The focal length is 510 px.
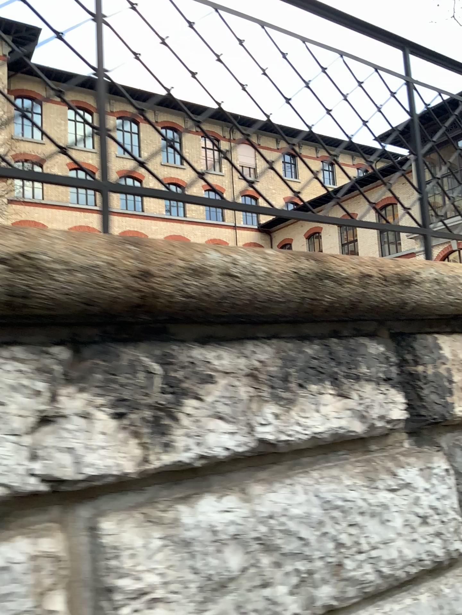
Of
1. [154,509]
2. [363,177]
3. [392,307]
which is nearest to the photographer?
[154,509]

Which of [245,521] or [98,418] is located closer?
[98,418]

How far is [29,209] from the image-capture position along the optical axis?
1.23 meters

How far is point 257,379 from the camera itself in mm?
1431

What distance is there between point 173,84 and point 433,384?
4.41 feet

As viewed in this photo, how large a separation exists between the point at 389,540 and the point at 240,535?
54cm

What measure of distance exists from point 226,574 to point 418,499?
2.38ft

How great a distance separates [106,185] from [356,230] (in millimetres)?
912

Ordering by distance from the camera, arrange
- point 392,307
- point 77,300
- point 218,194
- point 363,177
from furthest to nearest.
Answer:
point 363,177 > point 392,307 > point 218,194 > point 77,300

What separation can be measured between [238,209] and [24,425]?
2.87 feet

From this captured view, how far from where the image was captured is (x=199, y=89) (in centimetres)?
159

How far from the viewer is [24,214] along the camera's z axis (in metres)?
1.22

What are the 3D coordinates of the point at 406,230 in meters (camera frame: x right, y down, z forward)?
(0.69, -0.28, 2.01)

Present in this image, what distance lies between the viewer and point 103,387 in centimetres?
119

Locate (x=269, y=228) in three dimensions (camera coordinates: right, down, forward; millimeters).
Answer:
(127, -233, 1639)

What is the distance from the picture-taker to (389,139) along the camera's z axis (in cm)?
201

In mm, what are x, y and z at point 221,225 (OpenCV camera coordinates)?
(-25, -222, 1511)

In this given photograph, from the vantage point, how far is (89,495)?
1.22 m

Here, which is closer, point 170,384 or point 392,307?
point 170,384

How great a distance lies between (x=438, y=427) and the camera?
184 cm

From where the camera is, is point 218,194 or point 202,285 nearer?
point 202,285

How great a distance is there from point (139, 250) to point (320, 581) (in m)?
1.03

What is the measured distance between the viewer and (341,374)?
1601 millimetres
